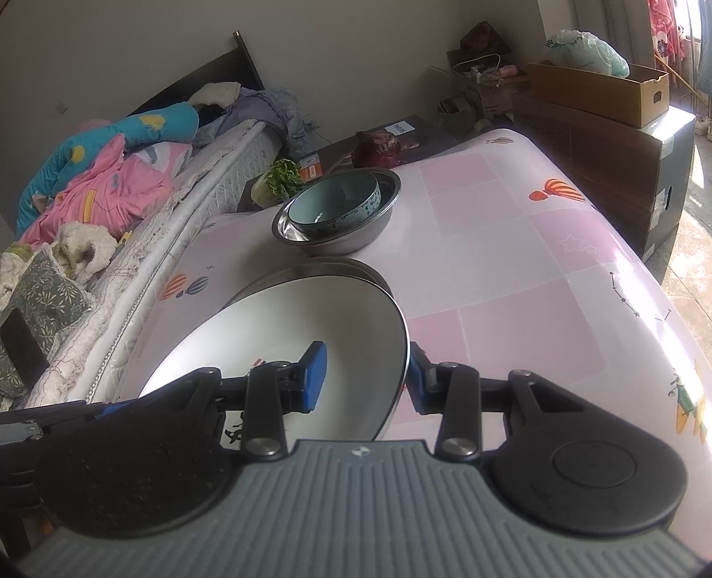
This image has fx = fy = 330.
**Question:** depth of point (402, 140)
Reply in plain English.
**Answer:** It's roughly 77.2 cm from the lens.

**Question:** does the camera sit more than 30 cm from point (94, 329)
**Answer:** yes

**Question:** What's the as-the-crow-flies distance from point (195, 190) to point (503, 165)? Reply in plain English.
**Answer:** 79.1 cm

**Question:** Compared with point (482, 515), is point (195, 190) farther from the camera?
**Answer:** yes

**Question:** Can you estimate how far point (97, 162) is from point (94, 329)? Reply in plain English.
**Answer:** About 59.2 cm, straight-line.

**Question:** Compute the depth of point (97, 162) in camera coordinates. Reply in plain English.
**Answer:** I'd say 70.1 cm.

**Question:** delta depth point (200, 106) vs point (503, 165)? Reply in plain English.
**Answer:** About 104.0 cm.

